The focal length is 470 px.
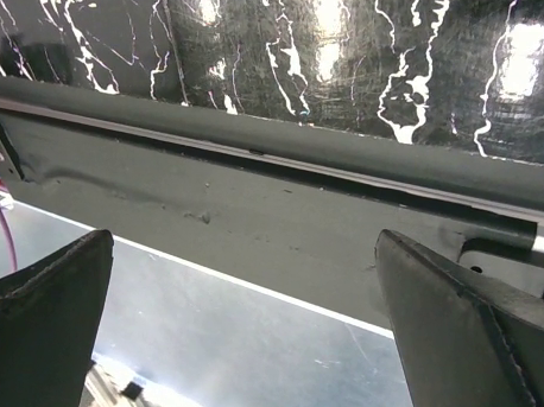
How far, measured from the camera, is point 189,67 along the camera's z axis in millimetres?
278

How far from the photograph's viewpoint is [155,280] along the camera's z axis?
47.9 centimetres

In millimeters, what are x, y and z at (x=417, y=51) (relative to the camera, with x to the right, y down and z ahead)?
(66, -69, 211)

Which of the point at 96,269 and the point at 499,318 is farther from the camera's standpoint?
the point at 96,269

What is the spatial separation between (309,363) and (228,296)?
9.8 cm

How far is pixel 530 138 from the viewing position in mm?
214

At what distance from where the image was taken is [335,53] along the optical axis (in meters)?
0.23

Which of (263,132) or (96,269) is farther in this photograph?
(263,132)

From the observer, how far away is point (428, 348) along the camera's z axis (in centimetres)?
11.3

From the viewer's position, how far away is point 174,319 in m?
0.52

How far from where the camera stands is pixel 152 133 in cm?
34.3

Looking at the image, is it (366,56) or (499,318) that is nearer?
(499,318)

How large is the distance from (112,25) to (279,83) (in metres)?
0.12

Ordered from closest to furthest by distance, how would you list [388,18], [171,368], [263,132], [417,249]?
[417,249] → [388,18] → [263,132] → [171,368]

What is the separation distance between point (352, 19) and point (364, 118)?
0.05 m

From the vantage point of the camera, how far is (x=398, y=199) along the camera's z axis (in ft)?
0.91

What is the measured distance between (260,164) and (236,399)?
38.6cm

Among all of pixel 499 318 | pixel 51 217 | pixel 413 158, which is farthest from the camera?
pixel 51 217

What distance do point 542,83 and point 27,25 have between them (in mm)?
326

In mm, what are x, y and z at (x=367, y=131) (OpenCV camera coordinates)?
(51, -39, 251)

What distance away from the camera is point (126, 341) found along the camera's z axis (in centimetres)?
64.1

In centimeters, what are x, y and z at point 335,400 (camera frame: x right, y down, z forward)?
(6.1, 19.0, 46.1)

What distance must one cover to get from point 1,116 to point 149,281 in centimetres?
21.6
